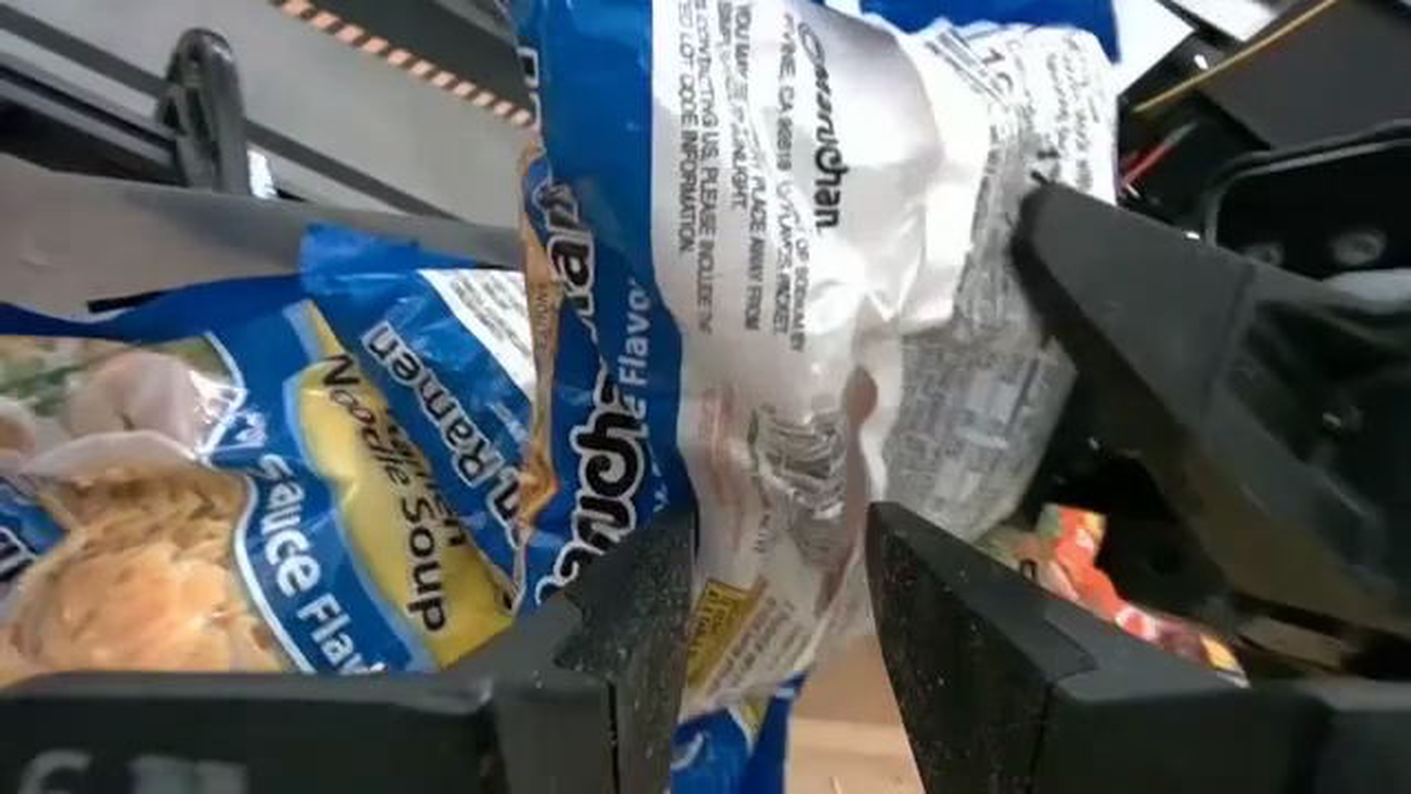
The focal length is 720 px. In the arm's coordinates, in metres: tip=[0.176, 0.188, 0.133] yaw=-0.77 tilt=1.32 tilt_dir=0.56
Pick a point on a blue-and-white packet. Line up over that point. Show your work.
Blue-and-white packet: at (816, 331)
Going straight down, the gripper lands at: (778, 529)
Offset right in the image ≈ -0.020 m (measured parallel to the ground, though from here the point appears right of the landing spot)
Offset up in the image ≈ 0.005 m
Image right, in the arm's axes = (cos(yaw), sin(yaw)) = (cos(-0.77), sin(-0.77)) = (0.718, -0.696)
Image up, in the arm's axes = (-sin(yaw), cos(yaw)) = (0.696, 0.718)
Move = offset right × image right + offset up × image up = -0.020 × (0.718, -0.696) + 0.005 × (0.696, 0.718) = (-0.011, 0.018) m
Target = tip + move = (0.176, 0.188) + (-0.011, 0.018) = (0.165, 0.206) m
Length of the move = √((-0.011)² + 0.018²) = 0.021 m
Lined up before moving (within 0.02 m)? 0.021 ≥ 0.02, so no
